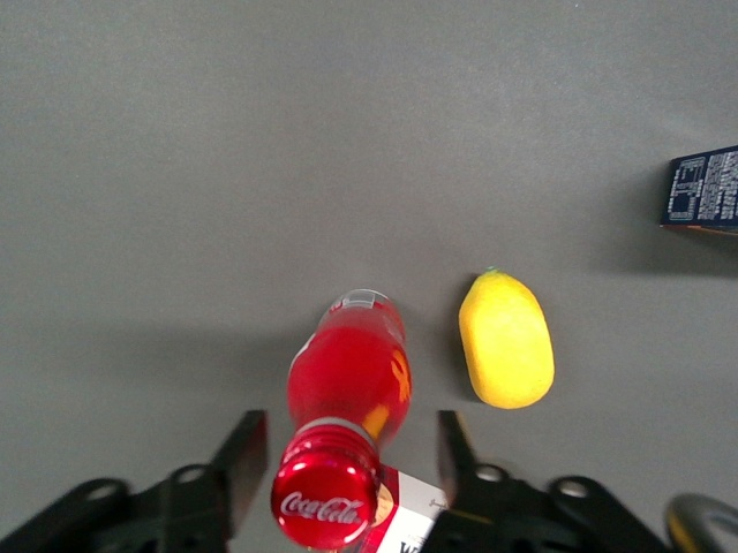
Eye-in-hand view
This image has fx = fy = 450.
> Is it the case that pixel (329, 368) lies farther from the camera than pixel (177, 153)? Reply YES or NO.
NO.
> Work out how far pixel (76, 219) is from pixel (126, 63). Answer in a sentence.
The straight-line distance between pixel (76, 219) and pixel (126, 63) is 104 millimetres.
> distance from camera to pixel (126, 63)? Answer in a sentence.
Pixel (126, 63) is at a depth of 276 millimetres.
